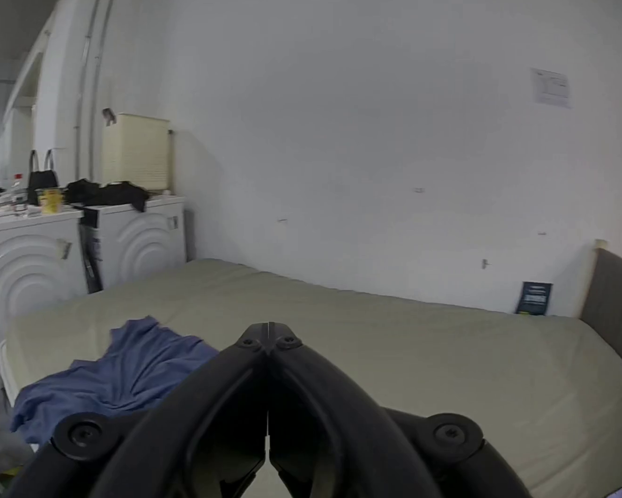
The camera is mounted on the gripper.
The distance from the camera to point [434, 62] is 890 mm.
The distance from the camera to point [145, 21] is 1342 mm.
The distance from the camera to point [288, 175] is 1261 mm.
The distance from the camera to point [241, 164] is 1338 mm.
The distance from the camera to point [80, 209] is 896 mm.
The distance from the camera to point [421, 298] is 1159 mm.
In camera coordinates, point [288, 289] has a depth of 1145 mm.
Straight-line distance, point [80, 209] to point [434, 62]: 1739 mm.
